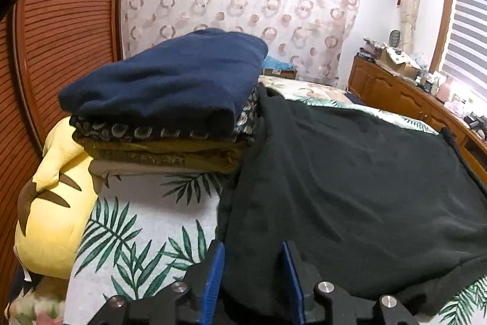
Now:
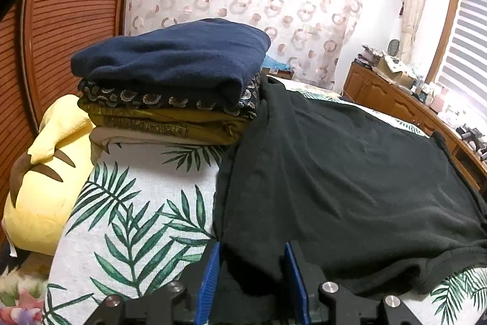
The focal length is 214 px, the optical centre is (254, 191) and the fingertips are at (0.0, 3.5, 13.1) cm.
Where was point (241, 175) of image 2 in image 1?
[242, 207]
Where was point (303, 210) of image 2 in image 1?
[306, 240]
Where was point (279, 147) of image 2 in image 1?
[281, 170]
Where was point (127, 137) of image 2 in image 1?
[125, 170]
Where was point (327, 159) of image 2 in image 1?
[331, 177]
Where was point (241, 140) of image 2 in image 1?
[241, 167]
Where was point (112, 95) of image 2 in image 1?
[104, 131]
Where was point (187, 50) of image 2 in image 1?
[175, 75]
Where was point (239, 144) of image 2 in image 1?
[239, 171]
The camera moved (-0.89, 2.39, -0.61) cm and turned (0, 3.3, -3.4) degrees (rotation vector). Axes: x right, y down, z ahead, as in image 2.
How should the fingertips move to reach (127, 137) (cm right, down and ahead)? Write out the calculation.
In image 1: (125, 170)
Lens distortion: too large to triangulate
Depth ≈ 17.8 cm
Right of the camera ≈ -12.5 cm
Down from the camera ≈ -5.2 cm
From the fingertips = (right, down, depth) - fingertips = (-12.5, -5.2, 17.8) - (0.0, 3.5, 13.1) = (-12.5, -8.7, 4.7) cm
Between the fingers? no
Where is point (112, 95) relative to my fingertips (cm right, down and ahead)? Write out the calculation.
In image 1: (104, 131)
Lens distortion: too large to triangulate
Depth ≈ 14.1 cm
Right of the camera ≈ -12.2 cm
Down from the camera ≈ -8.2 cm
From the fingertips = (right, down, depth) - fingertips = (-12.2, -8.2, 14.1) - (0.0, 3.5, 13.1) = (-12.2, -11.7, 1.0) cm
Between the fingers? no
